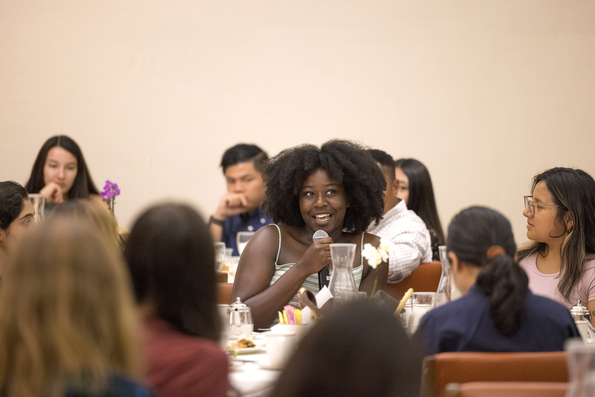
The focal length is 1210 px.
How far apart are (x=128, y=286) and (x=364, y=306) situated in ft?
2.07

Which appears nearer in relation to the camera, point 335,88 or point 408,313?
point 408,313

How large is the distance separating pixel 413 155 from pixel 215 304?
9188mm

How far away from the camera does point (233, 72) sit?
11727mm

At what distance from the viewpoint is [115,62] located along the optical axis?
11.6 metres

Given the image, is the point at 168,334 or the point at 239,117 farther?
the point at 239,117

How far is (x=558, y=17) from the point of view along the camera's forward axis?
38.8ft

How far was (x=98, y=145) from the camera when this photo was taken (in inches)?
457

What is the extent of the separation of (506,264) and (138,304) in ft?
3.70

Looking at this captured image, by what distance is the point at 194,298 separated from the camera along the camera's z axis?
2.62 meters

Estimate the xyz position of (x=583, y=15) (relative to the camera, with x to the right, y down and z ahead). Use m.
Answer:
(2.79, -1.79, 11.84)

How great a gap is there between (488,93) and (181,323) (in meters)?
9.53

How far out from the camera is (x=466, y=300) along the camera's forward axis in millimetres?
3324

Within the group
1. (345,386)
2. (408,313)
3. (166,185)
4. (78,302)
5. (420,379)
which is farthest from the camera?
(166,185)

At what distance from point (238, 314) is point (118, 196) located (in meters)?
7.04

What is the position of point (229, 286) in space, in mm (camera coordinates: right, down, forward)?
(-341, 439, 6051)

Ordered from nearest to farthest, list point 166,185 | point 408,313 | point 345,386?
point 345,386 → point 408,313 → point 166,185

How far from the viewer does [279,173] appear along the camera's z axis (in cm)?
630

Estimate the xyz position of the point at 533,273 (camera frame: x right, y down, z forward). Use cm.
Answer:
(115, 36, 590)

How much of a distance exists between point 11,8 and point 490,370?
948 cm

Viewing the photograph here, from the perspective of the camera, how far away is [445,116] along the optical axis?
38.7 feet

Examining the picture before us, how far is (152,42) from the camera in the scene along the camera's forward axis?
11602 millimetres

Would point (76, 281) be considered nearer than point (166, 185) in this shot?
Yes
